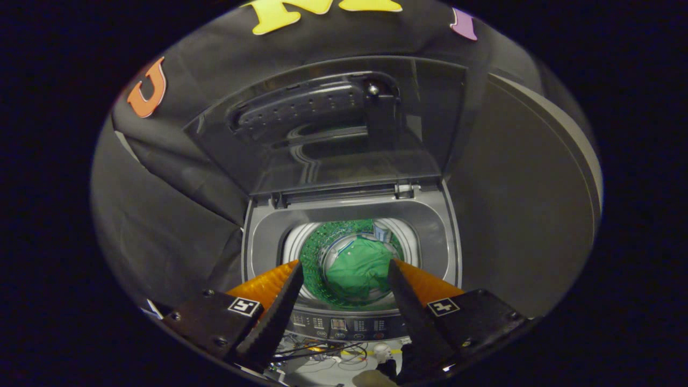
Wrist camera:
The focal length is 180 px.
Question: Taking the point at column 353, row 95 as the closer one, how much farther is the point at column 274, row 140?
(A) 49mm (B) 11mm (C) 104mm (D) 23mm
Answer: A

Question: please estimate depth for the grey top-loading washing machine located at column 441, row 215
(A) 1805mm (B) 241mm (C) 471mm (D) 922mm
Answer: B

Question: Does the point at column 470, row 263 lie beyond 100mm of the camera?
(A) No (B) Yes
Answer: B

Question: How far do you reckon the point at column 353, row 95 is from the point at column 274, row 140?
(A) 109mm (B) 222mm
Answer: A

